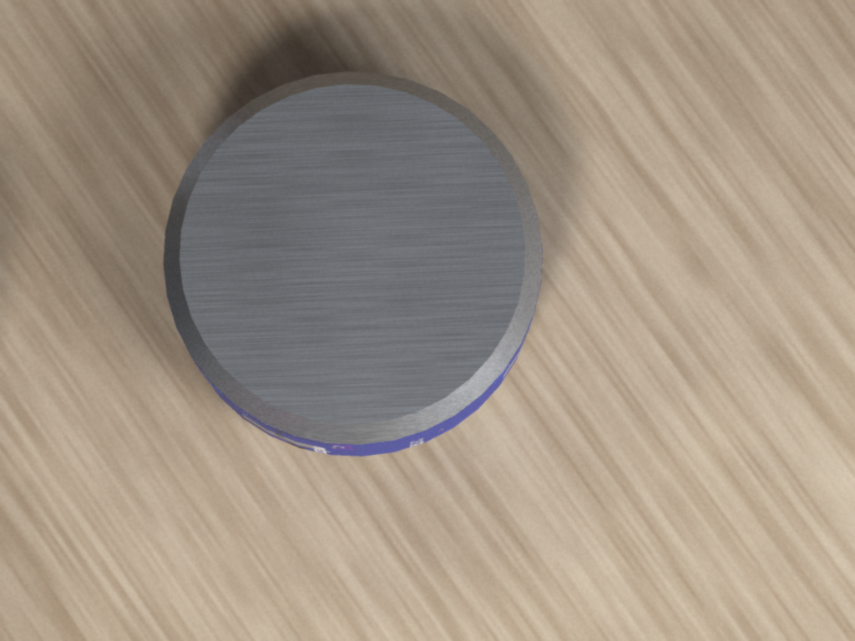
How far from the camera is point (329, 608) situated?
573 millimetres

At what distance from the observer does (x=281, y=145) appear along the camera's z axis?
55.4cm

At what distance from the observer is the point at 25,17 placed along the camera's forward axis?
0.594 metres

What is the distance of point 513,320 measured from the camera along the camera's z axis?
54.8 cm

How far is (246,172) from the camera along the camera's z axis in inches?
21.76

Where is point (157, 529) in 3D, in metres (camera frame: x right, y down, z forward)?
(-0.063, 0.049, 0.575)

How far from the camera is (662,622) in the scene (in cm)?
57.3

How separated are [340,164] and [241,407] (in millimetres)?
59

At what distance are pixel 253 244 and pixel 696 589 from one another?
13.1 centimetres

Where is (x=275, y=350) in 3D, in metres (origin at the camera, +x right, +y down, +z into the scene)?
(-0.034, 0.007, 0.547)

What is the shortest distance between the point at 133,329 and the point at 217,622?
7.2cm

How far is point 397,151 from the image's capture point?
554 mm

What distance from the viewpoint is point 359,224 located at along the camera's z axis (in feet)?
1.808

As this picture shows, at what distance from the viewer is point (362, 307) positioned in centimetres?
54.8

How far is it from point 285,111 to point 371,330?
0.053 metres

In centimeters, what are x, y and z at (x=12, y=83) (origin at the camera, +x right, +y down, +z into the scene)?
(-9.9, -5.7, 59.1)

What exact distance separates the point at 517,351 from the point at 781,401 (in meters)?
0.069

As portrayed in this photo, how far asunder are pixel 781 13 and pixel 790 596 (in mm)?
140
